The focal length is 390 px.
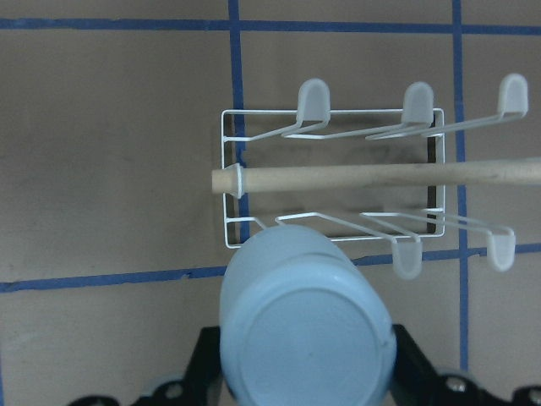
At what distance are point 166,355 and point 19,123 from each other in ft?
0.855

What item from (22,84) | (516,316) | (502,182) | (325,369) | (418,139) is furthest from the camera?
(516,316)

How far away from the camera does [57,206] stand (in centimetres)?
36.6

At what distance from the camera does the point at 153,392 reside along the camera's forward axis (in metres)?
0.109

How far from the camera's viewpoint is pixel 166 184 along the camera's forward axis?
380 mm

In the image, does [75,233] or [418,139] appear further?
[418,139]

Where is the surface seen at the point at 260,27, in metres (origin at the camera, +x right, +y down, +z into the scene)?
(-0.014, -0.170, 0.385)

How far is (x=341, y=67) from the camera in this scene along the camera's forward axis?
39.9 centimetres

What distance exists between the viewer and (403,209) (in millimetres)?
418

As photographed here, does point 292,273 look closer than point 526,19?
Yes

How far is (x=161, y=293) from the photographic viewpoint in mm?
386

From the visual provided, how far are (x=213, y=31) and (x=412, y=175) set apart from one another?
0.251 metres

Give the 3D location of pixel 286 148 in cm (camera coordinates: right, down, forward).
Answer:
(1.1, -5.3, 39.5)

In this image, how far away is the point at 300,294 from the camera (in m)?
0.131

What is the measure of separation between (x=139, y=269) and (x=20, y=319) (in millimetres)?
118

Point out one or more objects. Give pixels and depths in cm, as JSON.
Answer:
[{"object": "wooden rod", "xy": [354, 178], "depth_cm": 22.8}]

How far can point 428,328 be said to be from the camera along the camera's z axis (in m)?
0.432

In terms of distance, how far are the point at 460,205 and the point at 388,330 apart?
33.8cm
